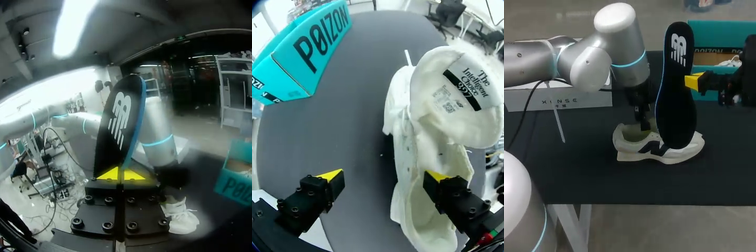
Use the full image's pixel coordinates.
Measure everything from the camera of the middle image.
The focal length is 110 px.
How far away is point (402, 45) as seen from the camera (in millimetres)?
260

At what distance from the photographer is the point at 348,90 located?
227 millimetres

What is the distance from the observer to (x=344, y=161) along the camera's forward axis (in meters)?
0.187

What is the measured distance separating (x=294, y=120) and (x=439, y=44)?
489 millimetres

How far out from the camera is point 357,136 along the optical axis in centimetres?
19.8

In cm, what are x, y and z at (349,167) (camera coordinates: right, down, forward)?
(-5.2, 7.3, 18.4)

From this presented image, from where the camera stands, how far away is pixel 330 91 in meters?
0.232

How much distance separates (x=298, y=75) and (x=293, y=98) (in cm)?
9.4

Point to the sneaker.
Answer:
(437, 131)

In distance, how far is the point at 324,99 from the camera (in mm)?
227

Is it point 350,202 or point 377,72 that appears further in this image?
point 377,72

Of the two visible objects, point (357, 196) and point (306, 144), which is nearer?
point (357, 196)

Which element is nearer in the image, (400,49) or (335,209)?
(335,209)

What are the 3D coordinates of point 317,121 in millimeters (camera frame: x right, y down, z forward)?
(-128, -9, 214)

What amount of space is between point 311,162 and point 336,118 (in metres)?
0.107

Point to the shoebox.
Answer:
(295, 52)

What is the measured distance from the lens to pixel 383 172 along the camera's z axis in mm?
177

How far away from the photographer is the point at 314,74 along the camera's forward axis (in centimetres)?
22.3

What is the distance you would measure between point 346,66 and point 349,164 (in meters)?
0.230
